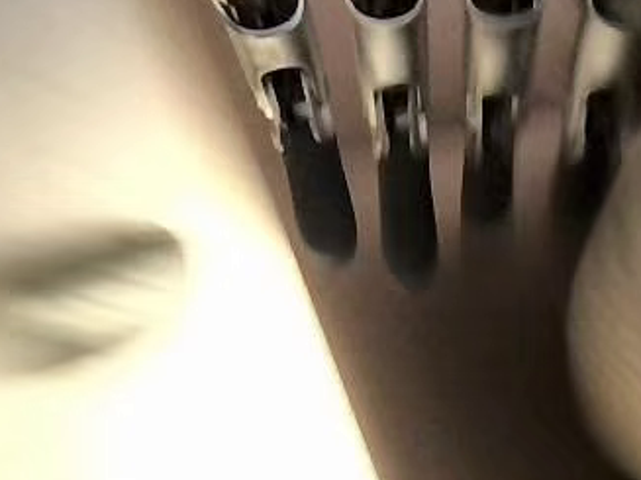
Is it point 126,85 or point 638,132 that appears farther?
point 126,85

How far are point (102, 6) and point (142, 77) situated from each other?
0.023 m

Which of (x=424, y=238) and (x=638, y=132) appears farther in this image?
(x=424, y=238)

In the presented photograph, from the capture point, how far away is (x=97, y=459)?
169 mm

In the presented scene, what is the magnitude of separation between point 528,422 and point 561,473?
0.053ft

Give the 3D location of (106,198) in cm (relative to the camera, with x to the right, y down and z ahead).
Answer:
(-5.8, -1.1, 18.1)

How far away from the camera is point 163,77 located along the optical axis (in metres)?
0.188

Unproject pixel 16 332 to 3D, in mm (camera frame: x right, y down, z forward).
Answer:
(-81, 26, 177)

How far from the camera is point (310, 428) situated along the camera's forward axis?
169mm

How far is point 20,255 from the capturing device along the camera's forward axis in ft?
0.592

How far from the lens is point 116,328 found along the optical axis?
0.576ft

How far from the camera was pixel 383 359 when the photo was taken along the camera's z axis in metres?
0.170

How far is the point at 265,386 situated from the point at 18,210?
8.3 cm

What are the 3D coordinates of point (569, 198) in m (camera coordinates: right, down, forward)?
(0.056, -0.009, 0.133)

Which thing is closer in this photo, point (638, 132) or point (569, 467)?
point (638, 132)

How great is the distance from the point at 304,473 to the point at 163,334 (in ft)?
0.180

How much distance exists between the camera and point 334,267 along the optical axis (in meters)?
0.176

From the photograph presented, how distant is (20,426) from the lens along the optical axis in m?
0.171

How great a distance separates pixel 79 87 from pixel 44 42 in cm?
1.6

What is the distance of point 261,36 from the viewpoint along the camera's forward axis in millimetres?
108

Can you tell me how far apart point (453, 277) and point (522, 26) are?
0.261 ft
